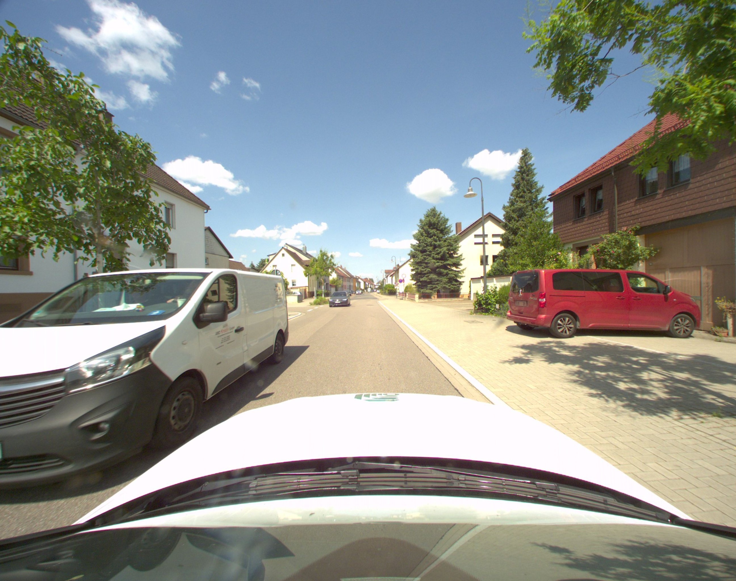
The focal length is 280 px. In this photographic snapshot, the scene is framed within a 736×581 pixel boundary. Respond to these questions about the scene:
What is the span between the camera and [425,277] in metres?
30.8

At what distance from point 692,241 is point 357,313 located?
1494 cm

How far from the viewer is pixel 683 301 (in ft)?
24.7

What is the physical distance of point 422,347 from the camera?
24.5ft

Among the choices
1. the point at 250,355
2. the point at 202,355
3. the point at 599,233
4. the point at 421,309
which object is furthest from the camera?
the point at 421,309

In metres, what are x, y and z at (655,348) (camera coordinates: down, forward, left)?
(1.26, 5.87, -6.01)

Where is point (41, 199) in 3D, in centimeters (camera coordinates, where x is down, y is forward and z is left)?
(-158, 492, 593)

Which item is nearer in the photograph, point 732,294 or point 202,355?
point 202,355

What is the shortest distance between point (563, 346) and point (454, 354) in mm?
2608

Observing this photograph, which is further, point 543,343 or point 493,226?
point 493,226

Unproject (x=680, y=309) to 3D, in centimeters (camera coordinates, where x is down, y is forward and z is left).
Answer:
(54, 749, -837)

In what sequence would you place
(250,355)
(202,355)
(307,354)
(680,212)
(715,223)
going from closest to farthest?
(202,355), (250,355), (307,354), (715,223), (680,212)

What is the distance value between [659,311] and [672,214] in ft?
13.0

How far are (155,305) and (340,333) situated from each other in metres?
6.56

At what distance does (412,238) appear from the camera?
33.6m

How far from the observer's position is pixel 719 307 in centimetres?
782

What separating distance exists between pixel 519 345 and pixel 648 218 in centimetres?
793

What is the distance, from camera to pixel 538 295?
24.8 feet

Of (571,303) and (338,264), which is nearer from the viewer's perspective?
(571,303)

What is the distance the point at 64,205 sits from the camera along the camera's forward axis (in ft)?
17.0

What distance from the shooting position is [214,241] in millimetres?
39019

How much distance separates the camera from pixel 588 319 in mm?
7382

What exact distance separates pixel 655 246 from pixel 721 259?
6.59ft
